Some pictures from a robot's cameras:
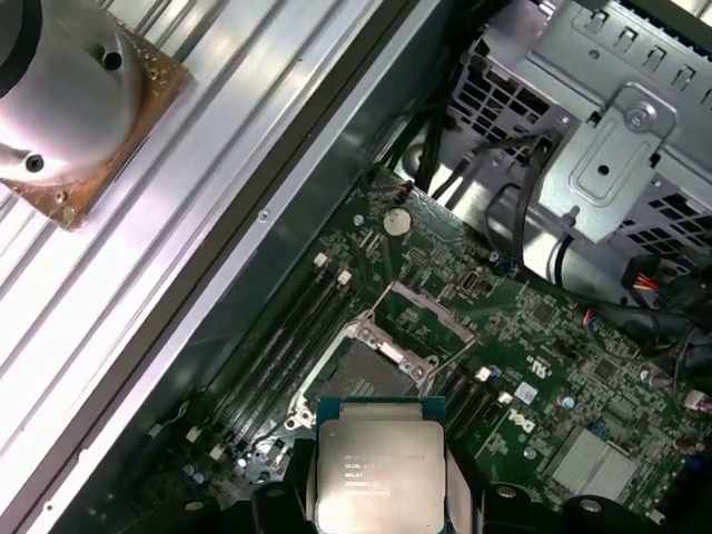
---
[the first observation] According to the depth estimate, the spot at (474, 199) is 334 mm from the camera.
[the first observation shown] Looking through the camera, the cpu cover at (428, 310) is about 315 mm away.
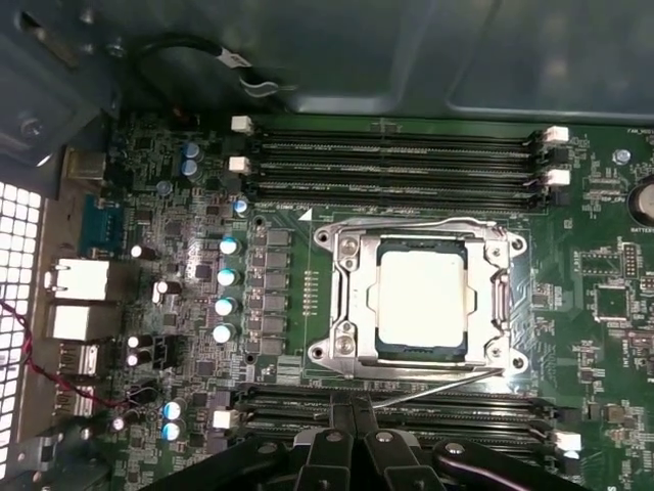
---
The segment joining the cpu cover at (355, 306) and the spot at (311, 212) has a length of 51 mm.
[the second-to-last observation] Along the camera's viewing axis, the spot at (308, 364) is 313 mm out.
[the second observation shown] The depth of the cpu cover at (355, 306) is 188 mm.
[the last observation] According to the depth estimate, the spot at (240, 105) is 203 mm from the camera.
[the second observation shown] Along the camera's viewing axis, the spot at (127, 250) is 200 mm out.
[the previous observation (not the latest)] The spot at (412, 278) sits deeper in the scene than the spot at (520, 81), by 72 mm.
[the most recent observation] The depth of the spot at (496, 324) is 186 mm.
